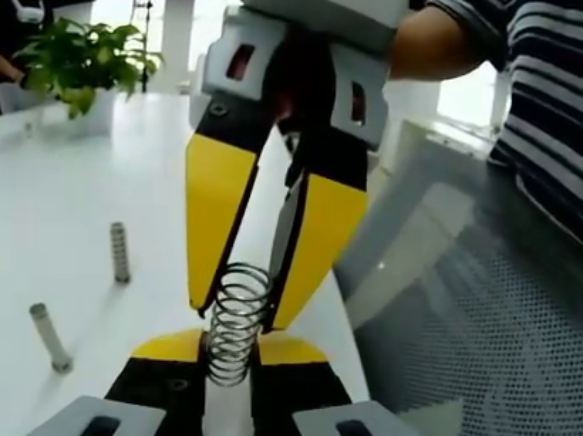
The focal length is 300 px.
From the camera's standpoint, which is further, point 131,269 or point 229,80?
point 131,269

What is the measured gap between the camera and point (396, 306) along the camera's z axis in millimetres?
279

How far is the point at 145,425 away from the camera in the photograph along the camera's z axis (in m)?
0.049

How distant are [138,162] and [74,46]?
0.377m

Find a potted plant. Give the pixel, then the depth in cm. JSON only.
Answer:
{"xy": [74, 66], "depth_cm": 51.7}

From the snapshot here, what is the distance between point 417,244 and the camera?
0.924 feet

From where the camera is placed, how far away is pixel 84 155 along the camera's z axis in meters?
0.497

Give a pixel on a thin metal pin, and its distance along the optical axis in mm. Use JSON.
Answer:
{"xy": [50, 338], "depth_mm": 126}

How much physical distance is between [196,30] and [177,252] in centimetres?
470.3

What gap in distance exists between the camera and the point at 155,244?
0.969 ft

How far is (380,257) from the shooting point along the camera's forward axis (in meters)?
0.310

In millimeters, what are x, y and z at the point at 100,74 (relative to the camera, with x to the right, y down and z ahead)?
(-447, -343, 555)

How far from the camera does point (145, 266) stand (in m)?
0.262

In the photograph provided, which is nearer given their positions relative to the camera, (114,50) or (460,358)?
(460,358)

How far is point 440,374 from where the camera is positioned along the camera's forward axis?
0.644 feet

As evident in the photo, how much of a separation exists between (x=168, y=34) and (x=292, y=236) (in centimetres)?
493.9

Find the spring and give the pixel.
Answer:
[238, 321]

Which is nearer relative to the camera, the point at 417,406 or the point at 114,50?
the point at 417,406

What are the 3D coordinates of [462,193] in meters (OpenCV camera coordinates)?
(0.159, -0.018, 0.244)

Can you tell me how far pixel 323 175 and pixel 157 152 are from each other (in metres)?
0.572
